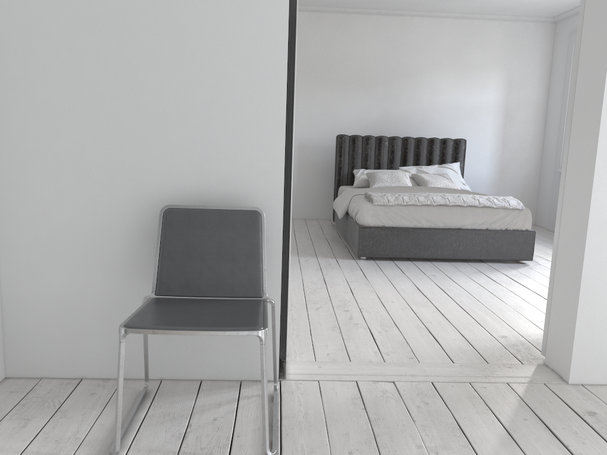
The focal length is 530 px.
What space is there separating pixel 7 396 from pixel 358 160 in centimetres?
518

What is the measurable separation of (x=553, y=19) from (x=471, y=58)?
3.81 feet

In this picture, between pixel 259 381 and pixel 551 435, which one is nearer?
pixel 551 435

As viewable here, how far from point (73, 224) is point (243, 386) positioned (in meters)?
1.00

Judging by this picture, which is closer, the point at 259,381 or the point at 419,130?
the point at 259,381

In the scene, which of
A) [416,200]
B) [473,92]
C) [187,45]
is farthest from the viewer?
[473,92]

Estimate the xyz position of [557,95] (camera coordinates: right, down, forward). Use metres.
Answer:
(3.36, -1.72, 6.94)

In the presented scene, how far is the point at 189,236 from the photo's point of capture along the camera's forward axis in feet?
6.88

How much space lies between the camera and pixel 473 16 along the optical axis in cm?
691

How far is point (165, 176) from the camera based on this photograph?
2.19 meters

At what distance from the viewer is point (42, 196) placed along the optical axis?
219cm

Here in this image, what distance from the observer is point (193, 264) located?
2.09 meters

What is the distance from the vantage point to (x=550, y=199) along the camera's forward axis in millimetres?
6990

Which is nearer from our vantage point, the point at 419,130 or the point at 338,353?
the point at 338,353

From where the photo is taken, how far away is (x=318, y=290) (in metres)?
3.81

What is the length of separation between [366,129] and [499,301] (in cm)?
394

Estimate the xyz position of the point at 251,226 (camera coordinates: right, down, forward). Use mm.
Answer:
(-211, 1, 2111)

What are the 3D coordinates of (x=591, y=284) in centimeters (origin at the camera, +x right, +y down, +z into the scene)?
(129, 26, 236)

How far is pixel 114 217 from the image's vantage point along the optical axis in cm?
221

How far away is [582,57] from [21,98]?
243cm

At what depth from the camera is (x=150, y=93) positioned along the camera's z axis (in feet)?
7.02

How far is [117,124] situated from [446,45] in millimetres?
5887

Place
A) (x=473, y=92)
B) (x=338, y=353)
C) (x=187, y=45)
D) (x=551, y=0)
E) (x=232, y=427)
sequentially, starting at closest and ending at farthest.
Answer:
1. (x=232, y=427)
2. (x=187, y=45)
3. (x=338, y=353)
4. (x=551, y=0)
5. (x=473, y=92)
